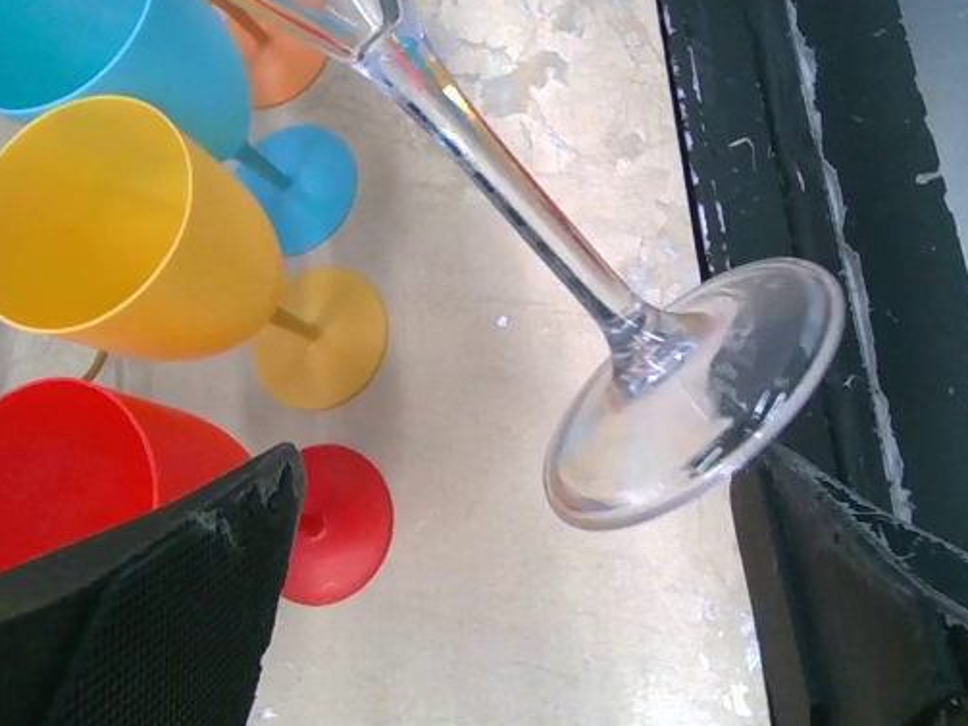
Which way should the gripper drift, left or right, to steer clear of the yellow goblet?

right

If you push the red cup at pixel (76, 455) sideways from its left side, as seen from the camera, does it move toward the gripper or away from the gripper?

toward the gripper

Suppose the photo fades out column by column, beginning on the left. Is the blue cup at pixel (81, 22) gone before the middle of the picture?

yes

